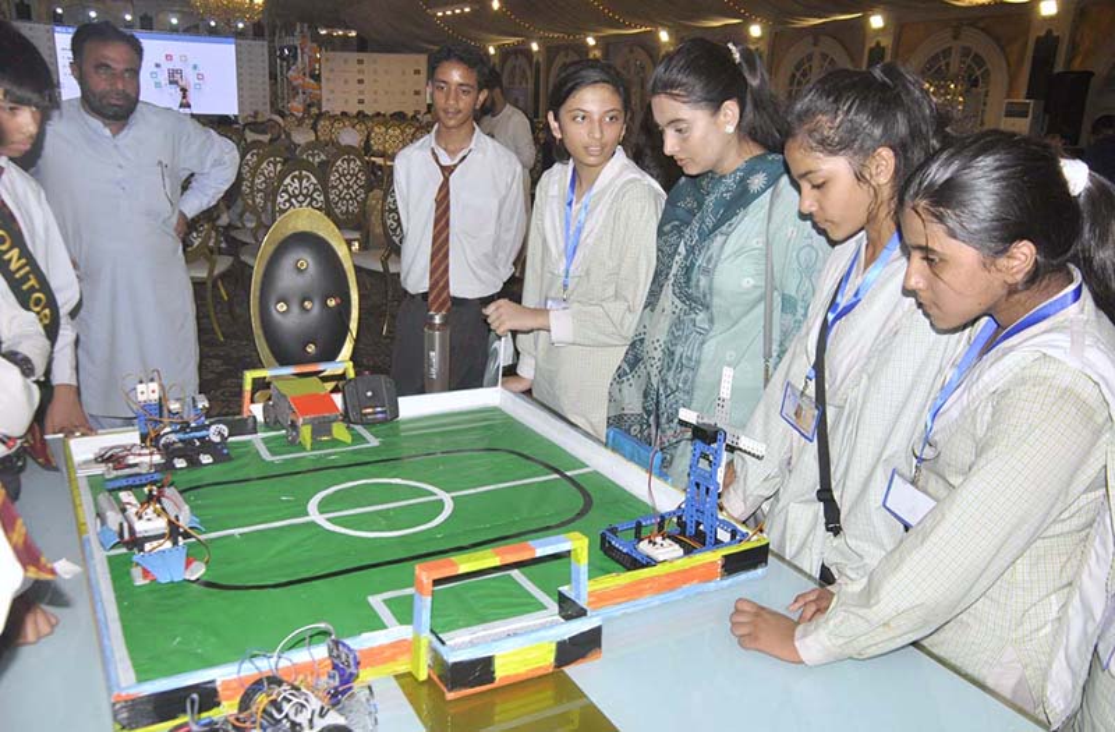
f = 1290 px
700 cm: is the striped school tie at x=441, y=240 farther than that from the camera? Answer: No.
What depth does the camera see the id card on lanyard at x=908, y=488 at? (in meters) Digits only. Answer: 1.714
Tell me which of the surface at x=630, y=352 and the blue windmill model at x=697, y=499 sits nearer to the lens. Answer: blue windmill model at x=697, y=499
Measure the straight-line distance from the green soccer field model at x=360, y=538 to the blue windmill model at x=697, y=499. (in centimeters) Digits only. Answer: 47.5
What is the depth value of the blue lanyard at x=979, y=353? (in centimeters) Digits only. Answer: 170.2
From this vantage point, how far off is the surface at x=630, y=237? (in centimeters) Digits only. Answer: 248.4
